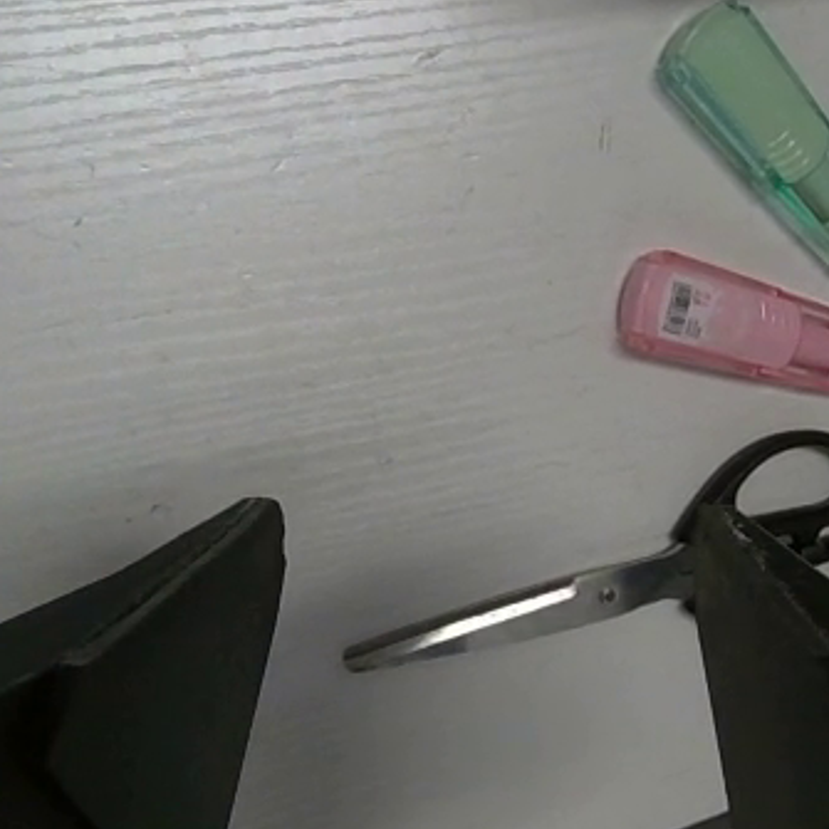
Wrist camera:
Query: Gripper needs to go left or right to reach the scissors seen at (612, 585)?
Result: Right
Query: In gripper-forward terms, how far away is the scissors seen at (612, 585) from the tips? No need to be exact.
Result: 2 inches
